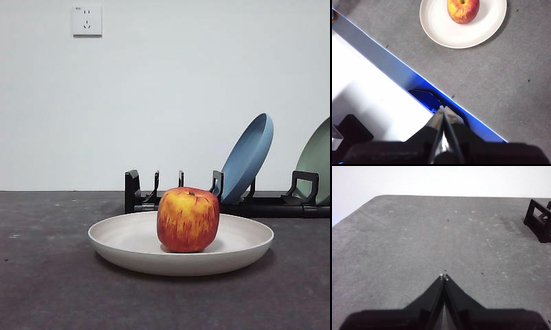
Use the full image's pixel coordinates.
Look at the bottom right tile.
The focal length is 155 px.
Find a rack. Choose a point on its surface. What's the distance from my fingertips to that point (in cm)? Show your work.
Where the fingertips would meet: at (443, 279), depth ≈ 13.3 cm
Rack: at (539, 220), depth ≈ 43.1 cm
Forward = object depth - fingertip depth = 43.1 - 13.3 = 29.8 cm
Right of the fingertips ≈ 26.2 cm
Down from the fingertips ≈ -10.4 cm
Straight-line distance = sqrt(forward^2 + right^2 + down^2) = sqrt(29.8^2 + 26.2^2 + (-10.4)^2) = 41.0 cm
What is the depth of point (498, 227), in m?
0.480
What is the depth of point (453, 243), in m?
0.399
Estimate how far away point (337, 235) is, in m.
0.425
